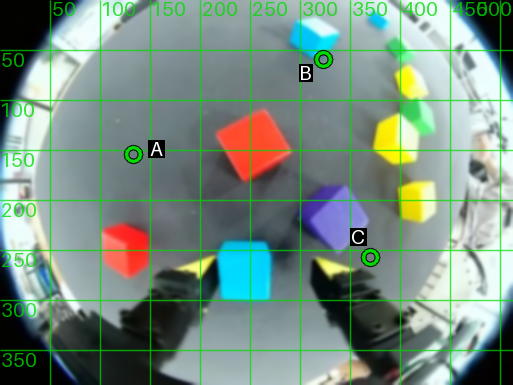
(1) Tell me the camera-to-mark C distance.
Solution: 12.3 cm.
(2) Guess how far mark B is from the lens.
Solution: 11.4 cm.
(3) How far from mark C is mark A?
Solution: 22.3 cm.
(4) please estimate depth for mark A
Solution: 10.6 cm.
